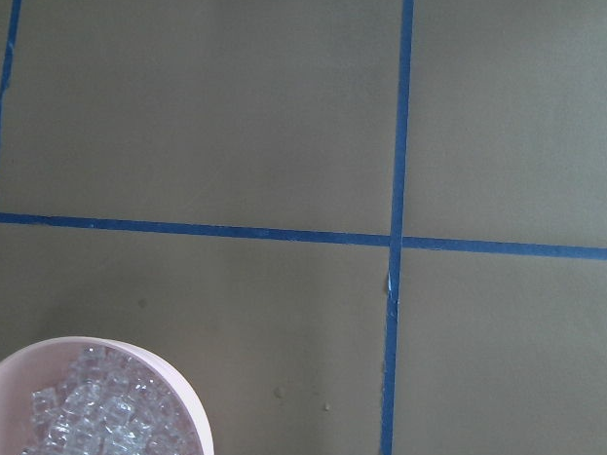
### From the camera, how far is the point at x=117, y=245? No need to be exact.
Around 43 cm.

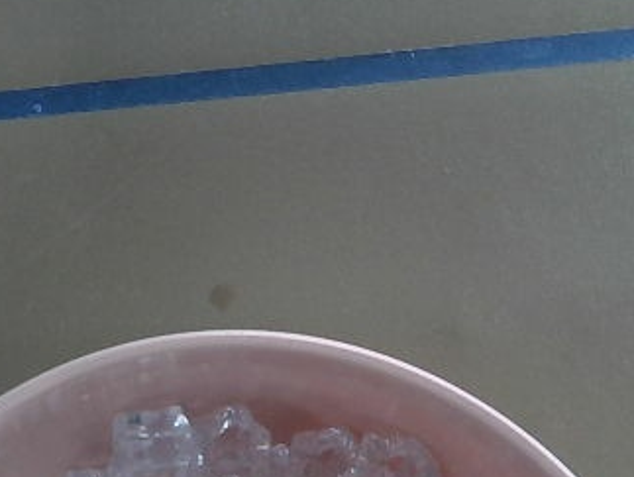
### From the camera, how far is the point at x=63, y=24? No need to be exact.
Around 32 cm.

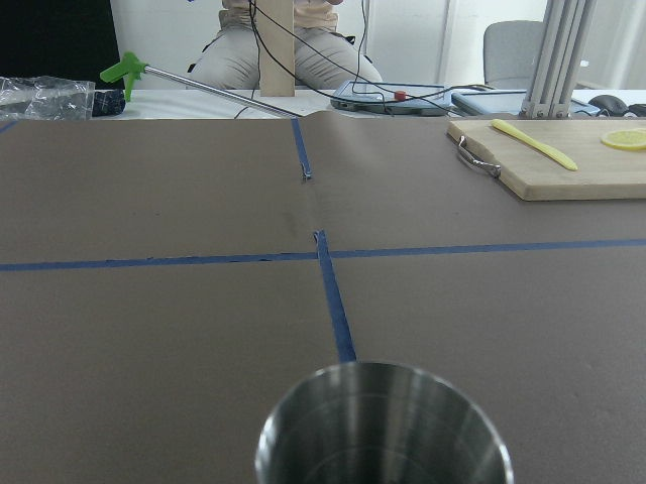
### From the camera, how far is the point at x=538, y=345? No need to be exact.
Around 29 cm.

